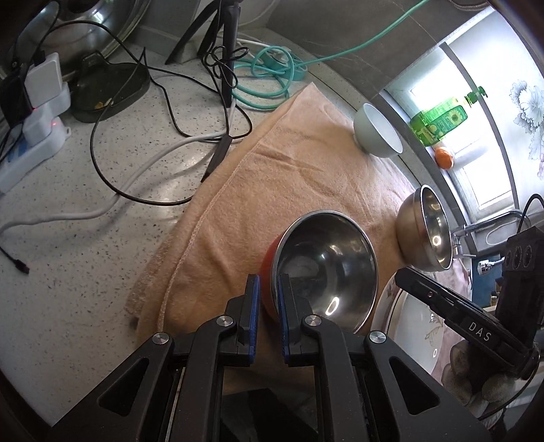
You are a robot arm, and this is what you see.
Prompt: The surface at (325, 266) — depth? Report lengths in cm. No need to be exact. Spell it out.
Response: Eighteen centimetres.

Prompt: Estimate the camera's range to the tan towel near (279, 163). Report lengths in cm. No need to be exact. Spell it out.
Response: Twenty-three centimetres.

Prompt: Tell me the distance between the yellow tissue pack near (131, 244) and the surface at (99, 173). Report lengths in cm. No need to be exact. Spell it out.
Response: No yellow tissue pack in view.

